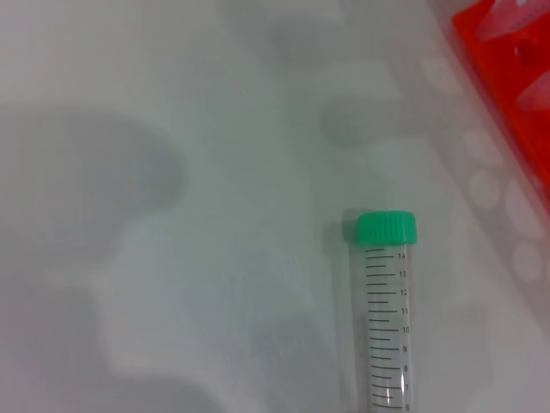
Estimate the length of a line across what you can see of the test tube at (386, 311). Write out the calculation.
True span ≈ 1.9 cm
Edges: (354, 311), (409, 312)
Apparent span = √((409 − 354)² + (312 − 311)²) = 55 px
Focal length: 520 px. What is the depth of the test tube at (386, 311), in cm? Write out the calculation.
Distance = focal length × true span / apparent span = 520 × 1.9 / 55 = 18.0 cm
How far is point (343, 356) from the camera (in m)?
0.175
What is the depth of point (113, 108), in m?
0.158
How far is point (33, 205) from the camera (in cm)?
14.5
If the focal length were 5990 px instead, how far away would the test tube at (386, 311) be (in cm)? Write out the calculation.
Distance = focal length × true span / apparent span = 5990 × 1.9 / 55 = 206.9 cm
